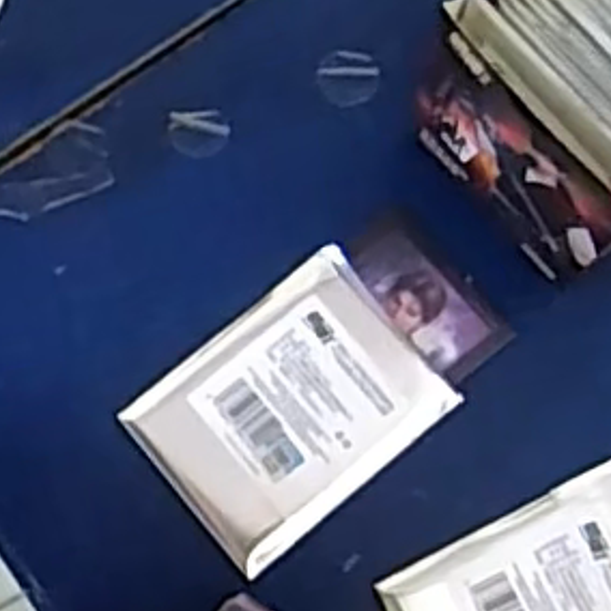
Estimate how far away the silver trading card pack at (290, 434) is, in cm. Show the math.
Endpoints: (178, 496), (392, 322)
Actual size ~ 10.5 cm
Apparent size = sqrt((392 - 178)**2 + (496 - 322)**2) = 276 px
Focal length ~ 1200 px
Depth = focal length * actual size / apparent size = 1200 * 10.5 / 276 = 45.7 cm
